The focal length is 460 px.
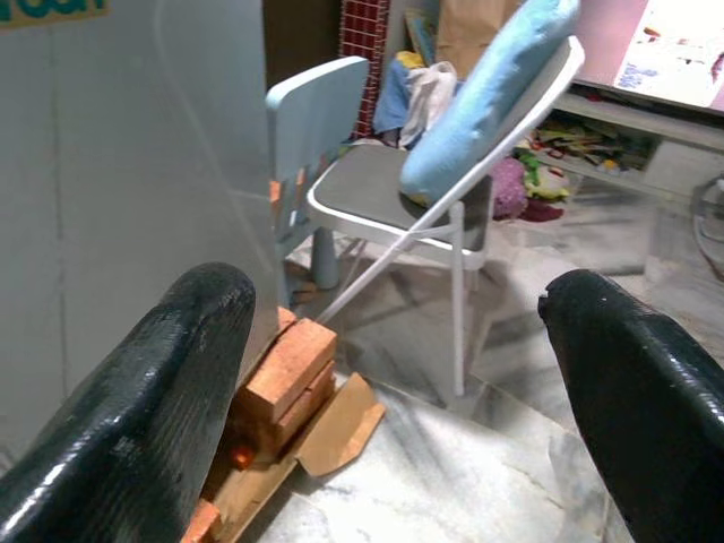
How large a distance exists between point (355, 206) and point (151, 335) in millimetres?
832

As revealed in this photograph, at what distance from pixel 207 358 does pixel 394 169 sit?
38.77 inches

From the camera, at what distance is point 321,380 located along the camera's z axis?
2.966 ft

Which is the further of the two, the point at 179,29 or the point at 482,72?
the point at 482,72

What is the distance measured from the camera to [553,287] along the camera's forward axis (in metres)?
0.101

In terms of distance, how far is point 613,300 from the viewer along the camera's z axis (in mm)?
83

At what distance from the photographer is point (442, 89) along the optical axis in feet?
5.372

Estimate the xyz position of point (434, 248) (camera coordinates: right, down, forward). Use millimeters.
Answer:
(135, -32, 846)

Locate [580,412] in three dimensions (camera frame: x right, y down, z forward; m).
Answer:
(0.042, 0.028, 0.088)

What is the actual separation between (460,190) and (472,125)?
0.412ft

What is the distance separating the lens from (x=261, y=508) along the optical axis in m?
0.753

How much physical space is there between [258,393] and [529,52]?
72.3cm

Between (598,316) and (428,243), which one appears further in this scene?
(428,243)

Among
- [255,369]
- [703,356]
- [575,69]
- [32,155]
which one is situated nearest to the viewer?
[703,356]

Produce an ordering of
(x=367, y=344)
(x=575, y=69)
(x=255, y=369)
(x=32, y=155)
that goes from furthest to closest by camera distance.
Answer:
(x=367, y=344) > (x=255, y=369) > (x=575, y=69) > (x=32, y=155)

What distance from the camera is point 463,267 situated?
0.850 m

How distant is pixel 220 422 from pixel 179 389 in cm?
2.5

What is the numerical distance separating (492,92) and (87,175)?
640mm

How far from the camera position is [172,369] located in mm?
63

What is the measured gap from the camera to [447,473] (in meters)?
0.895

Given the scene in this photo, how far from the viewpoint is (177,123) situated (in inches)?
18.29

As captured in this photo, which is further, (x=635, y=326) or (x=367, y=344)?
(x=367, y=344)

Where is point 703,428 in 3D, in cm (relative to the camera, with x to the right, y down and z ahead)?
(4.4, 2.1, 5.9)
